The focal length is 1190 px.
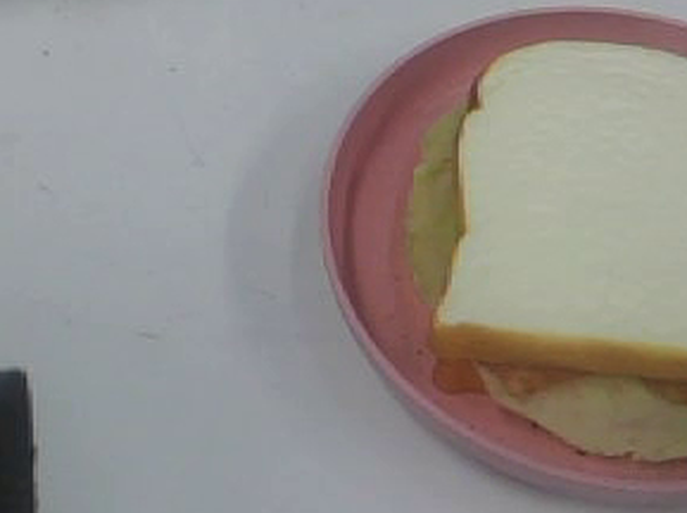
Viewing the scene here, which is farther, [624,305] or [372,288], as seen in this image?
[372,288]

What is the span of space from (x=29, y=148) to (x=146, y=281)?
0.276ft

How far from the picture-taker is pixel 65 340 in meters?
0.423

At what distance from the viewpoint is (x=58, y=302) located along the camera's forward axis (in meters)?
0.433

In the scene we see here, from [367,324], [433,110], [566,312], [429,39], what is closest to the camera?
[566,312]

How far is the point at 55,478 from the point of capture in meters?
0.393

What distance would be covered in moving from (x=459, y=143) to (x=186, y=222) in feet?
0.371

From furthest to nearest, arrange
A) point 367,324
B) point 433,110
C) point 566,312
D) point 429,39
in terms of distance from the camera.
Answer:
point 429,39
point 433,110
point 367,324
point 566,312

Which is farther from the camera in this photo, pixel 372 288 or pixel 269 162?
pixel 269 162

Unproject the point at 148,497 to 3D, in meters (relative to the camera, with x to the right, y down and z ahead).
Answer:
(-0.061, 0.076, 0.388)

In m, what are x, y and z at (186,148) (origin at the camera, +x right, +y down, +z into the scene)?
(-0.063, -0.043, 0.476)

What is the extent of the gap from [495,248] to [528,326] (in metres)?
0.029

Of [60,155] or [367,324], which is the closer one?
[367,324]

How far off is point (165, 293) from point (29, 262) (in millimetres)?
53

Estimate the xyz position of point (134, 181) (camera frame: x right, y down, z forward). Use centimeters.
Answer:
(-8.2, -2.9, 46.6)

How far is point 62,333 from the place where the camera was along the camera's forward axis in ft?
1.393

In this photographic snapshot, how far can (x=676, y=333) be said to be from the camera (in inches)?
14.42

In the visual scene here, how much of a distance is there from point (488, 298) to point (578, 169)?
0.197 ft

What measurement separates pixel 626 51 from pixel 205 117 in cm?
17.1

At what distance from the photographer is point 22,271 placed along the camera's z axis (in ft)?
1.446

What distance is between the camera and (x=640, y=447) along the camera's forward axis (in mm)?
385

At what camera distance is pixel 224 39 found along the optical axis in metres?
0.514

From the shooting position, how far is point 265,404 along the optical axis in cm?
40.7
